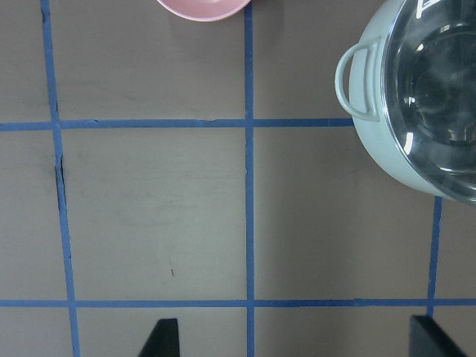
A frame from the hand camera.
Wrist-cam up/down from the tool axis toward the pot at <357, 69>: Up.
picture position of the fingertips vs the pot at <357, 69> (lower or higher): Lower.
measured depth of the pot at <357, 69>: 37.5cm.
